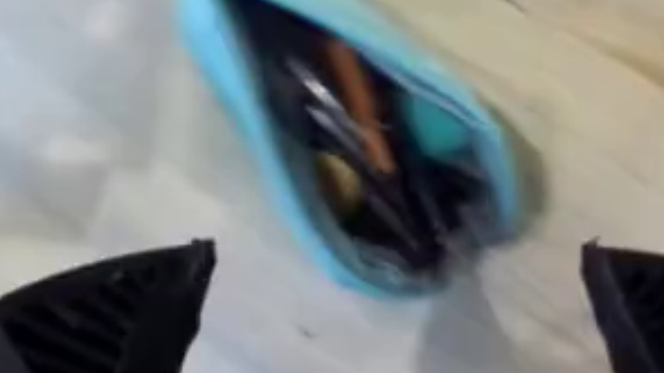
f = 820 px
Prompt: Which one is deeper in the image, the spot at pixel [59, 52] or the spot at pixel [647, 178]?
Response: spot at pixel [59, 52]

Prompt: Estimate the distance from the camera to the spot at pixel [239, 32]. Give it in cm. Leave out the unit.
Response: 38.8

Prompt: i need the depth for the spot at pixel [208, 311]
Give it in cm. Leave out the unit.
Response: 47.1

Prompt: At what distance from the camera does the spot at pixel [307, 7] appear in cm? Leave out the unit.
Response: 38.8

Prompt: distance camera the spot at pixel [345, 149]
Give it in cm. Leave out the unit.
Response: 41.8

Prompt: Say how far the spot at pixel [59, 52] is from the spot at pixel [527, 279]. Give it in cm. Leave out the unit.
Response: 31.7

